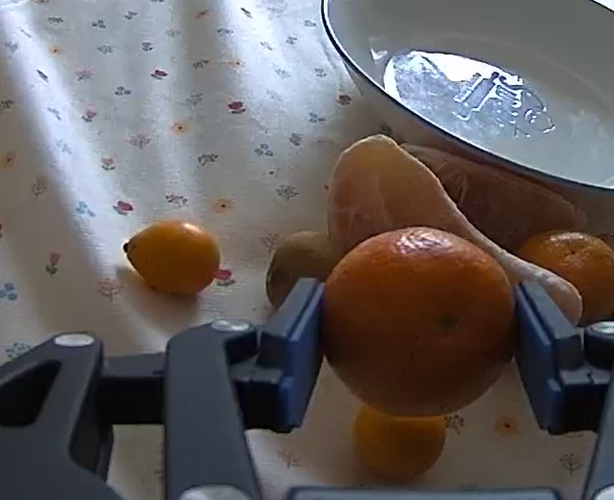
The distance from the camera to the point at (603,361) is 4in.
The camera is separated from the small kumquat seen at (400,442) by 7in.
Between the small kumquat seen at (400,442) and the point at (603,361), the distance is 4in.
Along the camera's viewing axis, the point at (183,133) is 11in out.
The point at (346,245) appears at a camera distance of 9in.
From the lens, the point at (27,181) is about 10in away.
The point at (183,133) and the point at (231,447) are 9in apart.
